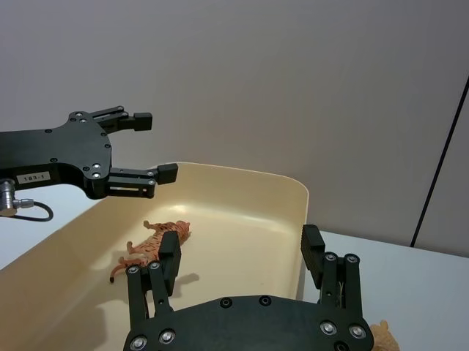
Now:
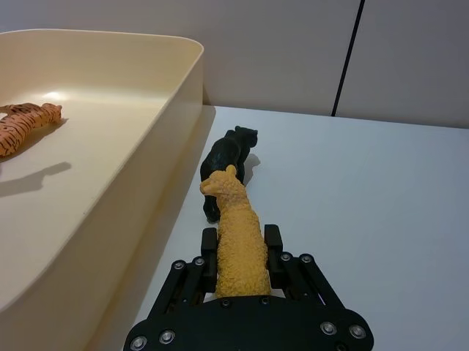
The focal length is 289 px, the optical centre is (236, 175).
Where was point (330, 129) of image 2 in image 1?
[413, 260]
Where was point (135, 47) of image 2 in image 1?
[249, 180]
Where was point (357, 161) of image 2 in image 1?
[446, 298]
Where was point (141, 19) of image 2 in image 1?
[255, 159]
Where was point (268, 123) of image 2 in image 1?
[356, 250]
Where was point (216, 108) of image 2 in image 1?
hidden
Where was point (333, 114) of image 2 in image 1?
[412, 244]
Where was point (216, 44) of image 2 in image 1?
[313, 181]
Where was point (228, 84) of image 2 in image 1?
[318, 210]
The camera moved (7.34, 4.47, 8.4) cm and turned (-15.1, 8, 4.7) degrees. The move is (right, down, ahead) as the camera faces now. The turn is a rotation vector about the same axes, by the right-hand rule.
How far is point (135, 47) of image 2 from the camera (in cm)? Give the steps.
In image 1: (249, 180)
Lens distortion: small
Without the rotation = (249, 180) rotated by (15.1, -8, -4.7) degrees = (205, 103)
Disparity in x = 205 − 135 = 70 px
Pixels from centre = 205 − 236 = -31 px
Depth = (focal length × move right − pixels from centre × move ahead) / disparity = (289 × 7.34 − (-31) × 8.4) / 70 = (2121.26 − (-260.4)) / 70 = 2381.66 / 70 = 34.0 cm
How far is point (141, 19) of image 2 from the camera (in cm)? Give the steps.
In image 1: (255, 159)
Lens distortion: small
Without the rotation = (255, 159) rotated by (15.1, -8, -4.7) degrees = (210, 80)
Disparity in x = 210 − 141 = 69 px
Pixels from centre = 210 − 236 = -26 px
Depth = (focal length × move right − pixels from centre × move ahead) / disparity = (289 × 7.34 − (-26) × 8.4) / 69 = (2121.26 − (-218.4)) / 69 = 2339.66 / 69 = 33.9 cm
